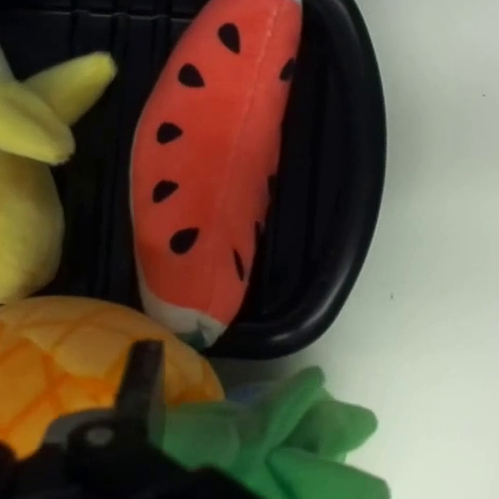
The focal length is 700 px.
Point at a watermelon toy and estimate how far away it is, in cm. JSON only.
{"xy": [205, 154], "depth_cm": 24.7}
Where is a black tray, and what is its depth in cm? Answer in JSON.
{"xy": [69, 1], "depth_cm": 29.3}
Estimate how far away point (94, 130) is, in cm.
30.0
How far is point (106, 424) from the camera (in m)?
0.118
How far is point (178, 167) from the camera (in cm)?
24.7
